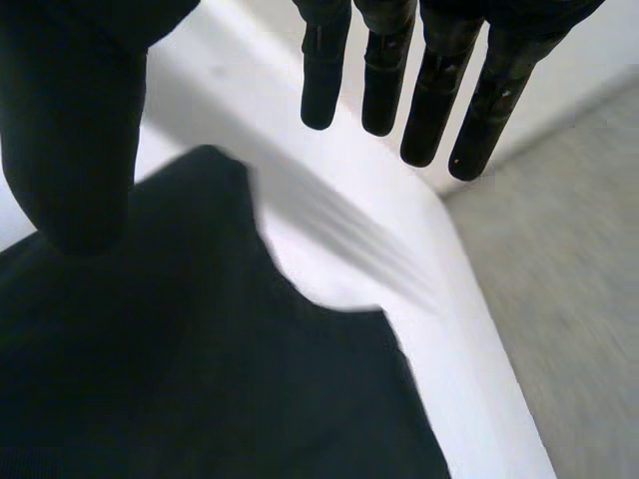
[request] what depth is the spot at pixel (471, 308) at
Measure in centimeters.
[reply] 60.3 cm
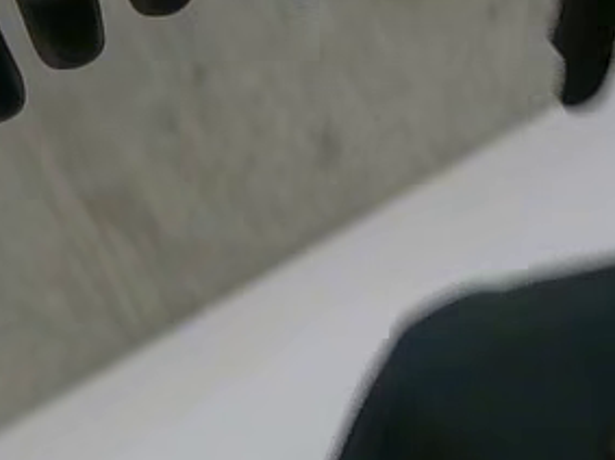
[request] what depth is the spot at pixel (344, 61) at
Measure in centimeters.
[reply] 72.6 cm
